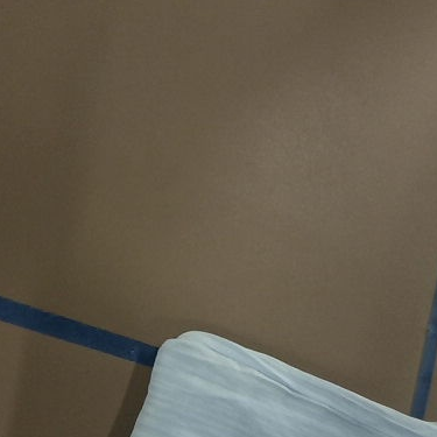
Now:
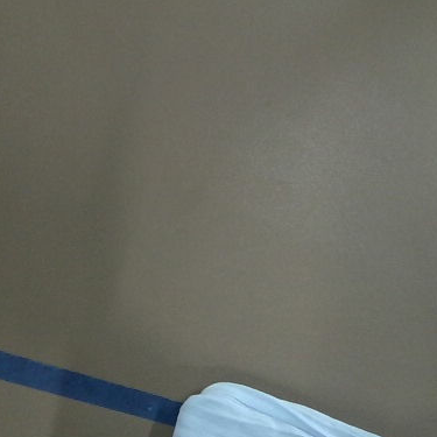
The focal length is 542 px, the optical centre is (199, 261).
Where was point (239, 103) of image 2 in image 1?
[210, 92]
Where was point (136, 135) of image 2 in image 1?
[121, 118]
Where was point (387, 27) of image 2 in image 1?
[344, 29]
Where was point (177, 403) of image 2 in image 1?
[152, 347]
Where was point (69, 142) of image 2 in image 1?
[62, 123]
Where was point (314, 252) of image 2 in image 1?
[274, 222]
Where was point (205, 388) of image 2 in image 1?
[180, 335]
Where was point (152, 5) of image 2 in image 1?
[135, 7]
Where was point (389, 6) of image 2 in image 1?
[346, 10]
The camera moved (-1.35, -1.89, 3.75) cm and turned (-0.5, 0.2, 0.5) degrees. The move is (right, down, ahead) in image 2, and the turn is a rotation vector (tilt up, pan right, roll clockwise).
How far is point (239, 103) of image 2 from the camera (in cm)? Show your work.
In image 1: (210, 92)
Lens distortion: small
With the camera's turn undone = (210, 92) rotated by (0.5, -0.2, -0.5) degrees = (207, 87)
Parallax in x = 207 - 239 = -32 px
Pixels from centre = 207 - 199 = 8 px
Depth = (focal length * move right - pixels from centre * move ahead) / parallax = (542 * (-1.35) - 8 * 3.75) / (-32) = (-731.7 - 30) / (-32) = -761.7 / (-32) = 23.8 cm
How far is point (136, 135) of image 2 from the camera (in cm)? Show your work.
In image 1: (121, 118)
Lens distortion: small
With the camera's turn undone = (121, 118) rotated by (0.5, -0.2, -0.5) degrees = (118, 114)
Parallax in y = 114 - 135 = -21 px
Pixels from centre = 114 - 261 = -147 px
Depth = (focal length * move down - pixels from centre * move ahead) / parallax = (542 * (-1.89) - (-147) * 3.75) / (-21) = (-1024.38 - (-551.25)) / (-21) = -473.13 / (-21) = 22.5 cm
